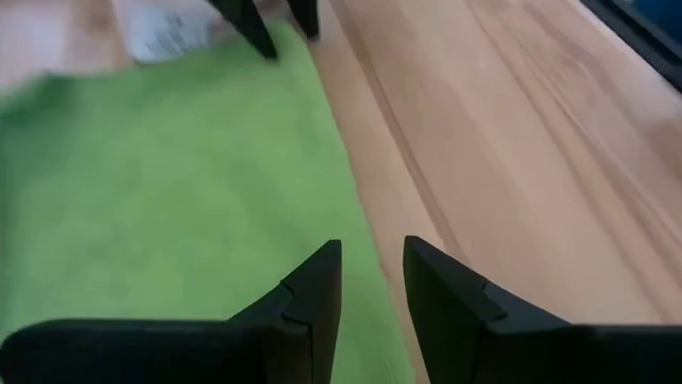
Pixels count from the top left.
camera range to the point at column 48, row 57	289 millimeters
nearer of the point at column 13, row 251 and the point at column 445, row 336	the point at column 445, row 336
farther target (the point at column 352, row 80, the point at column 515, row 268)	the point at column 352, row 80
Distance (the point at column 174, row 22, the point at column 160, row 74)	39 millimeters
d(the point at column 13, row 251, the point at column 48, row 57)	192 millimeters
